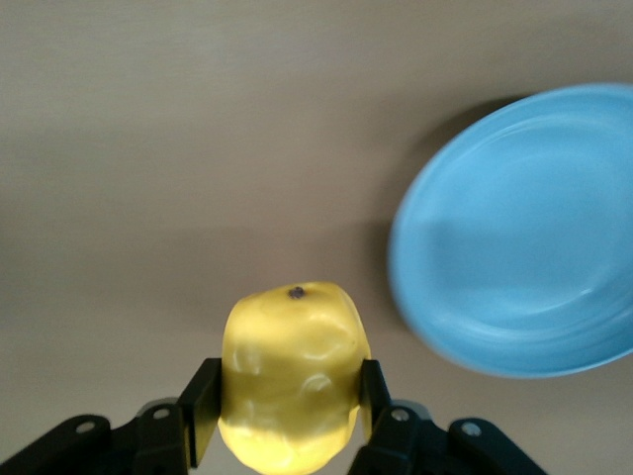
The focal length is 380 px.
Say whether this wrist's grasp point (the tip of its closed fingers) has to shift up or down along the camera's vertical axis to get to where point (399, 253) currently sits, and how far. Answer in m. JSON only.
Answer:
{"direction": "up", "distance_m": 0.050}

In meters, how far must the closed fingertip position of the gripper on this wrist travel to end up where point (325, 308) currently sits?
0.046

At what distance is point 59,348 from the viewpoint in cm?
33.4

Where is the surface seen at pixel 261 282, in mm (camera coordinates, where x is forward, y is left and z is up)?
(289, 43, -33)

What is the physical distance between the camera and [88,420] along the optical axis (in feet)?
0.359

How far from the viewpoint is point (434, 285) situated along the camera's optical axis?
26.4cm

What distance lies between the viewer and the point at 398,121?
23.4 cm

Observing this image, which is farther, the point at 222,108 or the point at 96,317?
the point at 96,317

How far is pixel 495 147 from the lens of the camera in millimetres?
229

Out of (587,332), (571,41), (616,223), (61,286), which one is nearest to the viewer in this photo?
(571,41)

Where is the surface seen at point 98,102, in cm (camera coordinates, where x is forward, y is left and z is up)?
(24.7, 14.4, 8.9)

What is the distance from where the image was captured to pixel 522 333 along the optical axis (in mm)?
275

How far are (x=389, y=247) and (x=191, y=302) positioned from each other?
159 mm

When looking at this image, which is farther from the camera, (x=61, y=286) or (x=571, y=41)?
(x=61, y=286)

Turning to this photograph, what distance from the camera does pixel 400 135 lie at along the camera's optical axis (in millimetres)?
237

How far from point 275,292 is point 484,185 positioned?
0.164m

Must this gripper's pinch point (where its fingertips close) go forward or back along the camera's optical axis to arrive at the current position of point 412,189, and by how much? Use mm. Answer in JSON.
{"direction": "forward", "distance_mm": 68}

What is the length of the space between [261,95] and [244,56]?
2.4 cm

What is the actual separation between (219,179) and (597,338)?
0.284 meters

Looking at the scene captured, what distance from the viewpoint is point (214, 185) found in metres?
0.262

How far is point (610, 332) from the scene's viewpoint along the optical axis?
262 mm

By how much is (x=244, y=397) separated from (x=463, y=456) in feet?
0.243

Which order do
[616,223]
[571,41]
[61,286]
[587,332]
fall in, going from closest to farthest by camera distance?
[571,41] < [616,223] < [587,332] < [61,286]

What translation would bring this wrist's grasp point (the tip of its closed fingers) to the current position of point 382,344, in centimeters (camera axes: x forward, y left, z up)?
(13.5, -6.0, -2.3)

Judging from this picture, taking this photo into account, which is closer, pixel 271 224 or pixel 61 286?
pixel 271 224

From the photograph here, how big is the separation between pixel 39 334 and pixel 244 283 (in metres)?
0.198

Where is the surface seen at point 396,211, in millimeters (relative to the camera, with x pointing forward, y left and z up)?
(256, -51, 19)
